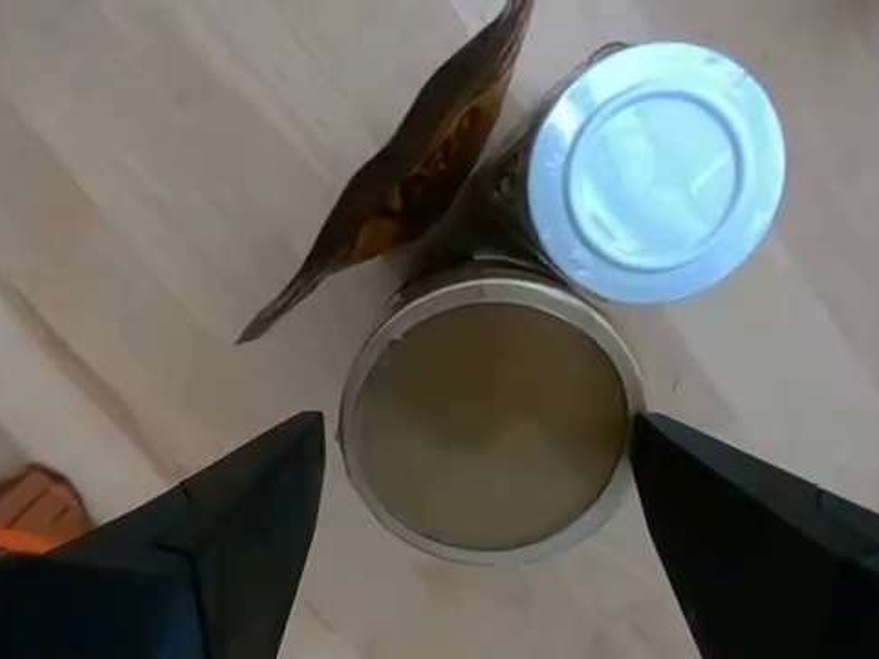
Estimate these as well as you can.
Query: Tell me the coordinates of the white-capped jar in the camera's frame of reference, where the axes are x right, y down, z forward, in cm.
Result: (4.1, -2.8, 10.1)
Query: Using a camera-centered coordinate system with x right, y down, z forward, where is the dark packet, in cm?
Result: (-0.3, -2.5, 9.5)
